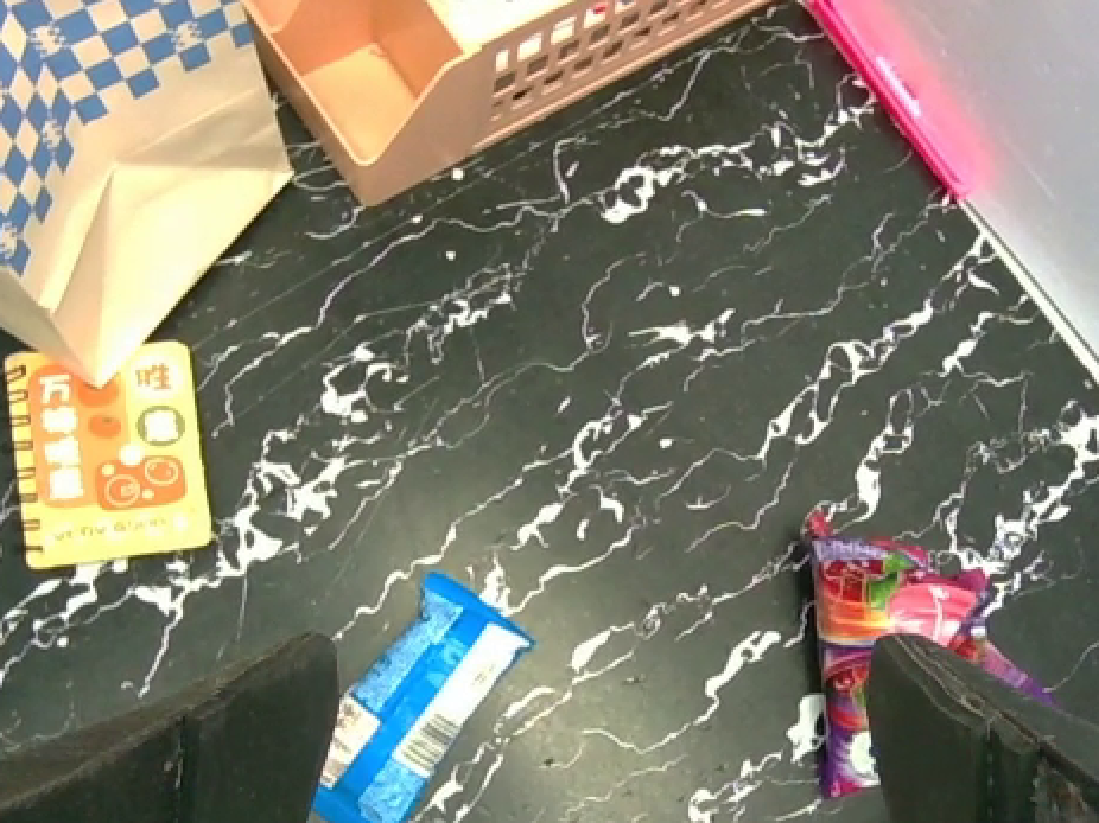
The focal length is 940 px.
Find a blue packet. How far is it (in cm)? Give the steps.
Pixel: (402, 715)
Edge pixels: (332, 821), (485, 603)
Size in the image = √((485 − 332)² + (821 − 603)²) = 266 px
Real size ≈ 12.6 cm
Depth = focal length × real size ÷ size in the image = 940 × 12.6 ÷ 266 = 44.5 cm
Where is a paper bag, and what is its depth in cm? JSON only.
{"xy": [91, 145], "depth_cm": 36.6}
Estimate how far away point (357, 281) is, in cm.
49.4
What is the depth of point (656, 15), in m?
0.515
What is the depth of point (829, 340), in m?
0.553
